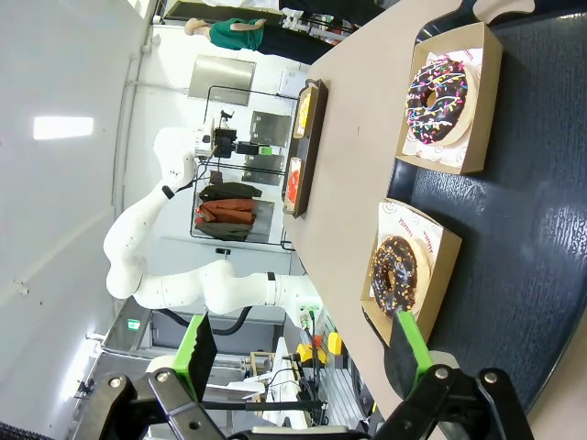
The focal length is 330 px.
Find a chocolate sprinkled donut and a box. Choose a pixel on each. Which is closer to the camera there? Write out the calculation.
Chocolate sprinkled donut: pixel (394, 270), depth ~ 34.6 cm
Box: pixel (473, 36), depth ~ 24.3 cm
Depths: 24.3 < 34.6
Closer to the camera: box
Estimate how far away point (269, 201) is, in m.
4.18
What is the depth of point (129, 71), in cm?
317.9
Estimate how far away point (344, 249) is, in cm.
60.5
